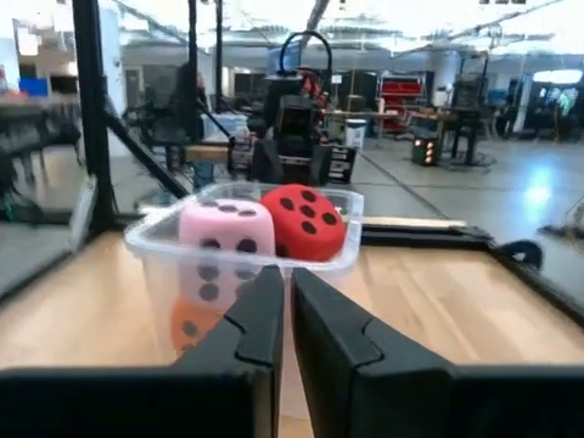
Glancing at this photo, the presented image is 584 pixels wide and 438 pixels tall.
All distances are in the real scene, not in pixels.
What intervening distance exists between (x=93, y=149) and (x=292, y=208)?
49.7 cm

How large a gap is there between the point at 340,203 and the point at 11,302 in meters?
0.444

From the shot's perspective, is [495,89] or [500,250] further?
[495,89]

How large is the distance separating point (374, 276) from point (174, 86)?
1998 mm

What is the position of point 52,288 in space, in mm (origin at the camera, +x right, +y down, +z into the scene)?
(-336, 98, 524)

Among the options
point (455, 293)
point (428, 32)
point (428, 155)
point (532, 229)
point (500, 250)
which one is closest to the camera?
point (455, 293)

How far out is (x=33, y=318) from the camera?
1.479 ft

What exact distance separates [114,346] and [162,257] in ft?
0.590

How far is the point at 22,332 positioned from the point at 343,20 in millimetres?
5461

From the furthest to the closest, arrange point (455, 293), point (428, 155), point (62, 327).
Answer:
1. point (428, 155)
2. point (455, 293)
3. point (62, 327)

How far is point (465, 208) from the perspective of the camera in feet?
13.743

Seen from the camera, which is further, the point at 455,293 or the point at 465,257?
the point at 465,257

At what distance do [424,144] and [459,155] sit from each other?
58.8 cm

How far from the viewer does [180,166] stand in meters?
2.164

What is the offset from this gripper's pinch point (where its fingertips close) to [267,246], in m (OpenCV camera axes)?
(-0.021, 0.004, 0.216)

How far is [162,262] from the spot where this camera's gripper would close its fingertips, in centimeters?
21.9

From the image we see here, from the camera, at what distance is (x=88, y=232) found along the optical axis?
0.724 meters

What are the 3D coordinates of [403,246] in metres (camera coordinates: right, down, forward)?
(0.206, 0.051, 0.764)

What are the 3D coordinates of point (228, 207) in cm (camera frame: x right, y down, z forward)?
(-5.7, -1.0, 35.0)

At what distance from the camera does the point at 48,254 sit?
2.035 feet

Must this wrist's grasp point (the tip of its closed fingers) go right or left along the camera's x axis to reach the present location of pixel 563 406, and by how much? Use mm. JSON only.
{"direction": "right", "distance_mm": 25}

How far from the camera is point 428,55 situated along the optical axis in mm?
5366

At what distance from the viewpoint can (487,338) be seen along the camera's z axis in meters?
0.483

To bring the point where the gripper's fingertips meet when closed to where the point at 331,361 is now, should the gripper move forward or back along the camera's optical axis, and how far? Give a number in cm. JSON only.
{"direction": "back", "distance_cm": 3.6}

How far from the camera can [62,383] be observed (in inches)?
1.29

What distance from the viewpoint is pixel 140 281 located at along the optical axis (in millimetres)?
561

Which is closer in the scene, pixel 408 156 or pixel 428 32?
pixel 428 32
